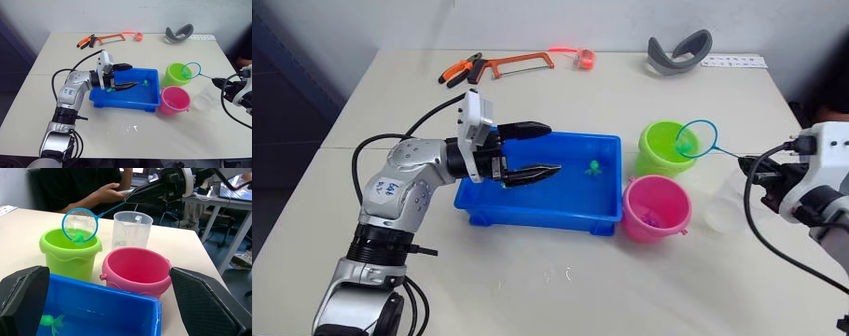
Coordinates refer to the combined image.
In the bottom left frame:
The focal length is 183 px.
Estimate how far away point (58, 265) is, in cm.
32.1
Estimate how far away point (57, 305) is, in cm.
28.3
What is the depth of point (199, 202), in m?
1.000
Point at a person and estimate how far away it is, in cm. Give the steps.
Location: (87, 178)
Edge pixels: (40, 182), (131, 182)
Apparent size = 131 - 40 = 91 px
True size: about 44.9 cm
Depth = focal length * true size / apparent size = 183 * 44.9 / 91 = 90.3 cm
